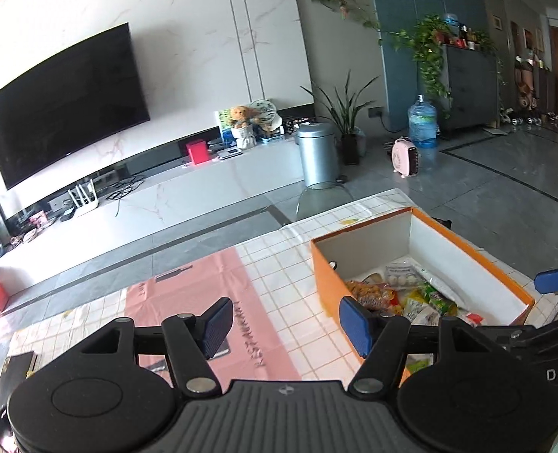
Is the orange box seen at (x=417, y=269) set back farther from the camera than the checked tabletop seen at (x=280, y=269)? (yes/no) no
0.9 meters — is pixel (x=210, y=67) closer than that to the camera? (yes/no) no
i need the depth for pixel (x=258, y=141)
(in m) 2.01 meters
